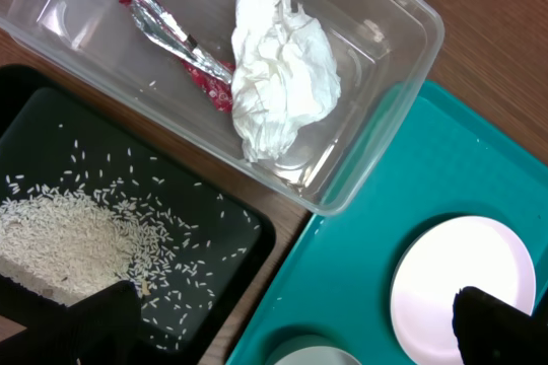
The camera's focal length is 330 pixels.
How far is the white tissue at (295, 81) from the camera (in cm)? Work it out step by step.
True size: about 10.0 cm
Endpoints: (232, 81), (339, 81)
Apparent size = 339 - 232 = 107 px
Distance from the camera = focal length * true size / apparent size = 330 * 10.0 / 107 = 30.8 cm
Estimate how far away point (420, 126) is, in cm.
37.3
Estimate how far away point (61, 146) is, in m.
0.30
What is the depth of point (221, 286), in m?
0.34
